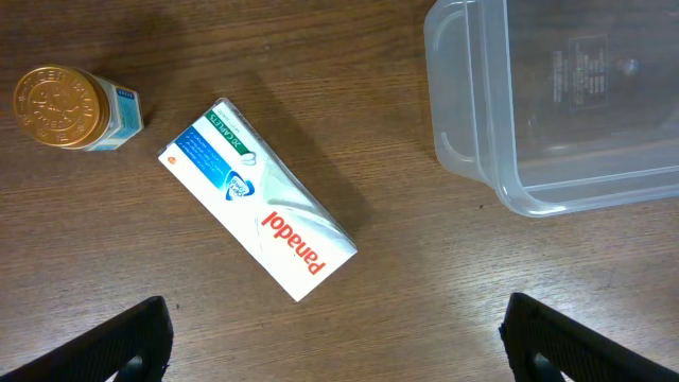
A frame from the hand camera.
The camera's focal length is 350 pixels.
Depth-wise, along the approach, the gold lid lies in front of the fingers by 9.4 cm.
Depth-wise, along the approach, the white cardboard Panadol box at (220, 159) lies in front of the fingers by 11.3 cm.
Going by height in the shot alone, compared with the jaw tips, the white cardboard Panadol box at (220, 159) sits higher.
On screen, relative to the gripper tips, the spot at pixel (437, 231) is higher.
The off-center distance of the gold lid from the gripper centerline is 13.4 cm to the left.
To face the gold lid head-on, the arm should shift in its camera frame up.
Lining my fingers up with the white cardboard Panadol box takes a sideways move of 6.8 cm to the left.
